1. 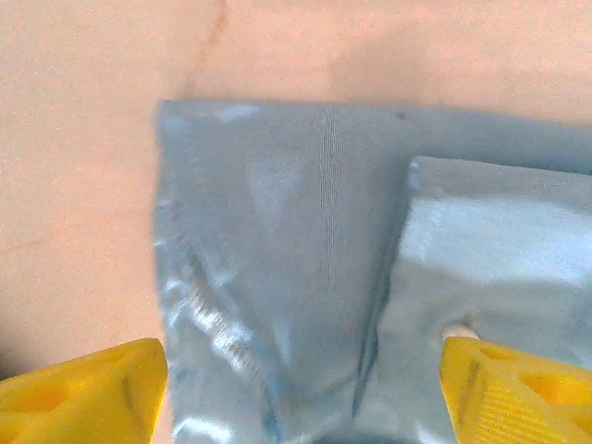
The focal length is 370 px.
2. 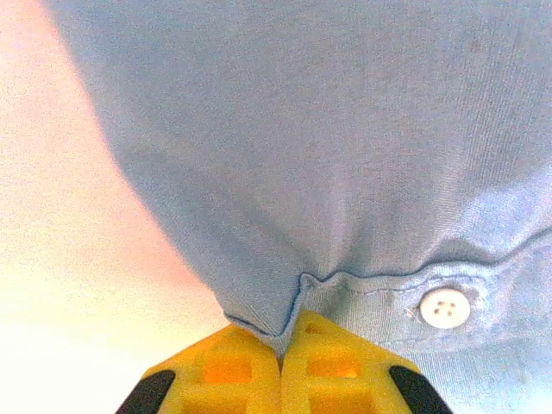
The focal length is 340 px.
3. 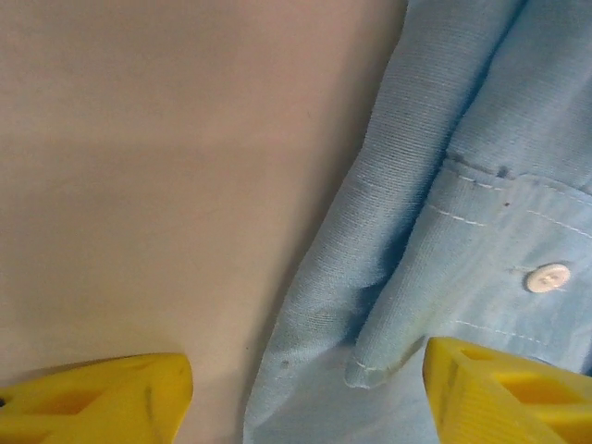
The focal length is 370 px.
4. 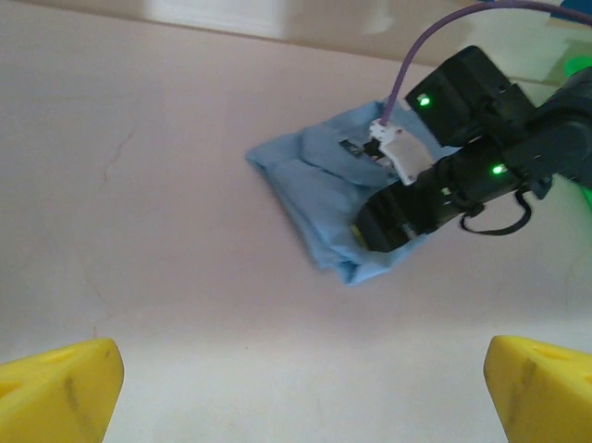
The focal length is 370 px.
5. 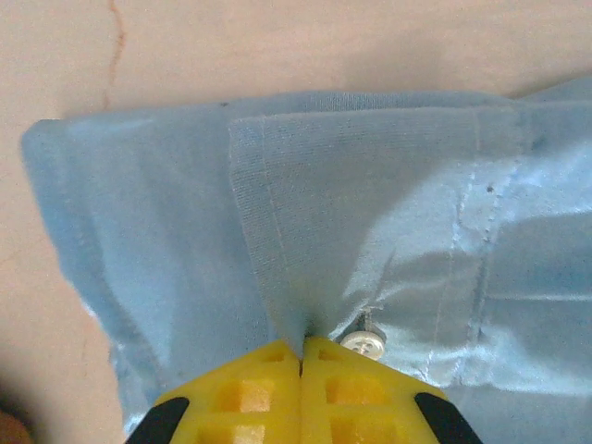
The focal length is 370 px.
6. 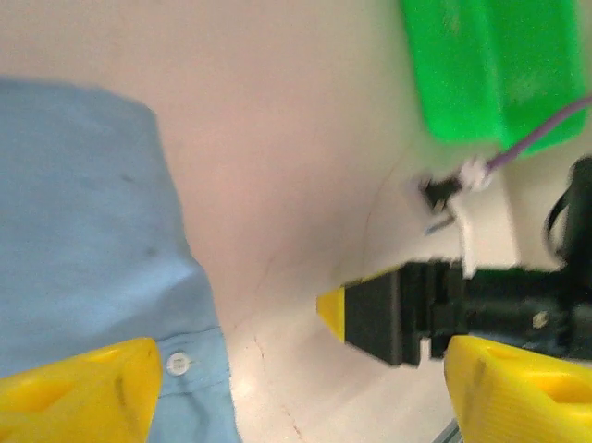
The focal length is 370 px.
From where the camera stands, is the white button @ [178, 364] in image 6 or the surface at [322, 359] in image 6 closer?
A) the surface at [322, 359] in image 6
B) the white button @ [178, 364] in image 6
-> B
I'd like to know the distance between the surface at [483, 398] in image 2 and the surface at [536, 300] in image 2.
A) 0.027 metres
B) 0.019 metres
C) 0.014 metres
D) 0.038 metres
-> D
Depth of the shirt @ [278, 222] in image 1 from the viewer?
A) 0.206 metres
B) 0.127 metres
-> B
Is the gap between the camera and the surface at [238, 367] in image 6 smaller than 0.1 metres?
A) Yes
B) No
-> B
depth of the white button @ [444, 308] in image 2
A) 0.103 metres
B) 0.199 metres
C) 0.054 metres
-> A
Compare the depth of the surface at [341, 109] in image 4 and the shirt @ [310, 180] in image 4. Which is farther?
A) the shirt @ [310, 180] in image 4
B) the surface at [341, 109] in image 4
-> B
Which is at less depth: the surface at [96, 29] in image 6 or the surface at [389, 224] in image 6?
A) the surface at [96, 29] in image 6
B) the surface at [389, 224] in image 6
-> A
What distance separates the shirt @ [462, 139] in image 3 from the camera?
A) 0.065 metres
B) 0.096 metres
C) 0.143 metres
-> A
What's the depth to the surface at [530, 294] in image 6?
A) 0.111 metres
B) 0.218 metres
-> B
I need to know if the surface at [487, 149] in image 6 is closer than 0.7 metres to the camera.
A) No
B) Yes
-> B
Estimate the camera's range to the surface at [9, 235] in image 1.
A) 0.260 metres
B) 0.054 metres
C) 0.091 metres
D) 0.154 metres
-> D
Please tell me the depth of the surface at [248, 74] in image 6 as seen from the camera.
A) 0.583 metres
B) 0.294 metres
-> B
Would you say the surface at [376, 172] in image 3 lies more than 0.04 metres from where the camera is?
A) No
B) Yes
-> B
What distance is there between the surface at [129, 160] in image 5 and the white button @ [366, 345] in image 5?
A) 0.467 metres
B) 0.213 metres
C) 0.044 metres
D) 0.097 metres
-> D
